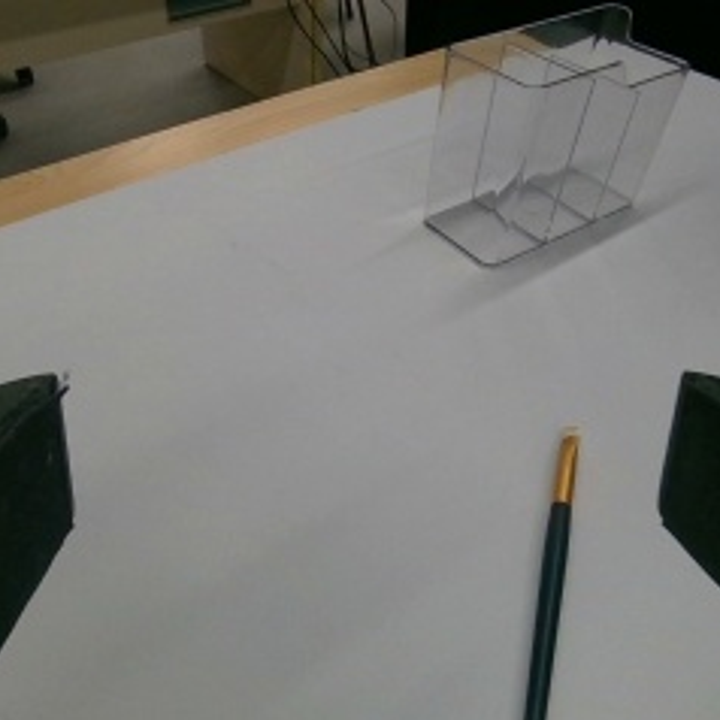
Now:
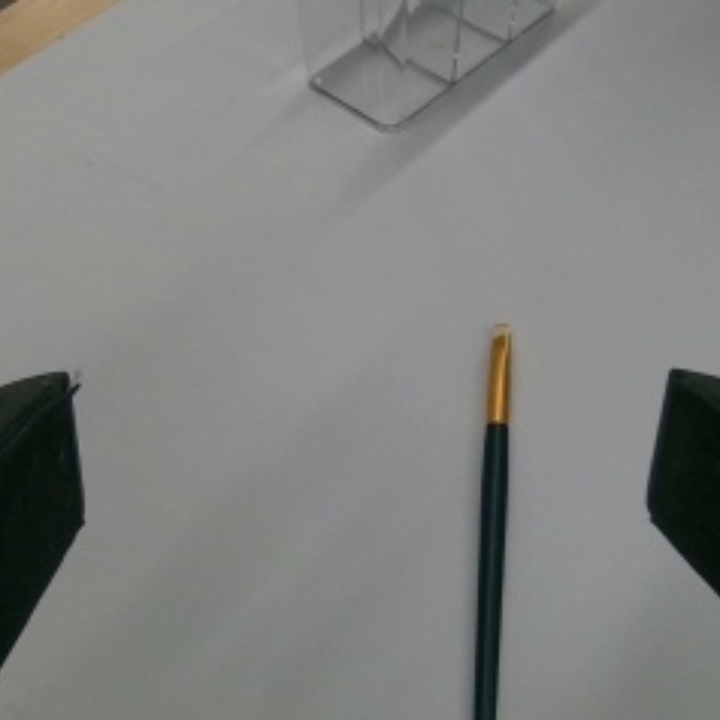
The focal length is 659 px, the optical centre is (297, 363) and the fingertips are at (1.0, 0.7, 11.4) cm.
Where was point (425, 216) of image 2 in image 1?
[511, 336]
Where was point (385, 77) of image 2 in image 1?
[490, 228]
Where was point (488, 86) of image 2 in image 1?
[573, 250]
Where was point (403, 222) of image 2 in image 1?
[492, 337]
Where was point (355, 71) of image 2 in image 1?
[464, 220]
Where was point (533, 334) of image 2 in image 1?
[601, 439]
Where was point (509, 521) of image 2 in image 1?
[566, 586]
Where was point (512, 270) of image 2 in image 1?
[583, 389]
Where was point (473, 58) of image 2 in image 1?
[562, 228]
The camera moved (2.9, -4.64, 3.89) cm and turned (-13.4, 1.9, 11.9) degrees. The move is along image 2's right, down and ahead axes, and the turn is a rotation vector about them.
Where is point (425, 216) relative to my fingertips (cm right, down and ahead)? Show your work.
Same point in image 1: (511, 336)
Lens distortion: small
Without the rotation = (511, 336) rotated by (13.4, -1.9, -11.9) degrees = (469, 136)
Disparity in y = 136 - 216 = -80 px
Pixels from centre = 136 - 363 = -227 px
Depth = (focal length * move down - pixels from centre * move ahead) / disparity = (659 * (-4.64) - (-227) * 3.89) / (-80) = (-3057.76 - (-883.03)) / (-80) = -2174.73 / (-80) = 27.2 cm
Right of the camera = (x - centre x) * depth / focal length = (425 - 297) * 27.2 / 659 = 5.3 cm
Down from the camera = (y - centre y) * depth / focal length = (216 - 363) * 27.2 / 659 = -6.1 cm
From the fingertips = (right, down, depth) - fingertips = (5.3, -6.1, 27.2) - (1.0, 0.7, 11.4) = (4.3, -6.8, 15.8) cm
Between the fingers? no
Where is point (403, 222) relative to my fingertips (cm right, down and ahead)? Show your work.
Same point in image 1: (492, 337)
Lens distortion: small
Without the rotation = (492, 337) rotated by (13.4, -1.9, -11.9) degrees = (450, 141)
Disparity in y = 141 - 222 = -81 px
Pixels from centre = 141 - 363 = -222 px
Depth = (focal length * move down - pixels from centre * move ahead) / disparity = (659 * (-4.64) - (-222) * 3.89) / (-81) = (-3057.76 - (-863.58)) / (-81) = -2194.18 / (-81) = 27.1 cm
Right of the camera = (x - centre x) * depth / focal length = (403 - 297) * 27.1 / 659 = 4.4 cm
Down from the camera = (y - centre y) * depth / focal length = (222 - 363) * 27.1 / 659 = -5.8 cm
From the fingertips = (right, down, depth) - fingertips = (4.4, -5.8, 27.1) - (1.0, 0.7, 11.4) = (3.4, -6.5, 15.7) cm
Between the fingers? no
